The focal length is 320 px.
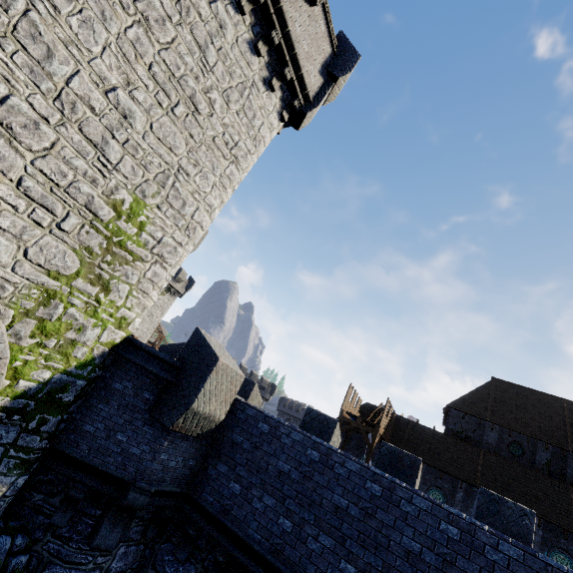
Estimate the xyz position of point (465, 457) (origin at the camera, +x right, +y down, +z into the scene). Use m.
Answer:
(15.32, 14.58, 27.51)

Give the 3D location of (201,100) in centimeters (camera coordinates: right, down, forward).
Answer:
(-210, -460, 778)

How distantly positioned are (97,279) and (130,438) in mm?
3622

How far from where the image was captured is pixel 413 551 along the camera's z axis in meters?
6.20

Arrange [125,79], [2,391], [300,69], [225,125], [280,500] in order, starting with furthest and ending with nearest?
[300,69] > [225,125] > [280,500] > [125,79] > [2,391]

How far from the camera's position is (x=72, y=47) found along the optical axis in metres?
5.47

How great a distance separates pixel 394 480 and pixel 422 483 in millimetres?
25361

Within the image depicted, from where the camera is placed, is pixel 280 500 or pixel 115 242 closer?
pixel 115 242

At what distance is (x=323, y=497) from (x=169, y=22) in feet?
35.7

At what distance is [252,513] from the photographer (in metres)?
7.57

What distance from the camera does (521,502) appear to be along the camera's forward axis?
79.0 feet

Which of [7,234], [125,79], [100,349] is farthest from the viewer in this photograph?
[100,349]

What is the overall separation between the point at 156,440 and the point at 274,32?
11117mm

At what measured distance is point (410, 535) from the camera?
20.8 feet

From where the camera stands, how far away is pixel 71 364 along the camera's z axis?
662 cm

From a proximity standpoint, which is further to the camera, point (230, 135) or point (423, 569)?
point (230, 135)

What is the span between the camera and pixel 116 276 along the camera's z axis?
6.99m

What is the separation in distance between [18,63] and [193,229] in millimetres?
4330

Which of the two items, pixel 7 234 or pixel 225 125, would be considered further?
pixel 225 125

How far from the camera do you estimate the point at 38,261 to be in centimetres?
576

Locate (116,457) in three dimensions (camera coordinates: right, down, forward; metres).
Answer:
(-3.70, 3.71, 7.10)

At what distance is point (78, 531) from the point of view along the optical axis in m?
6.99

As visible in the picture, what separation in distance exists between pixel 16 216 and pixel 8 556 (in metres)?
6.39
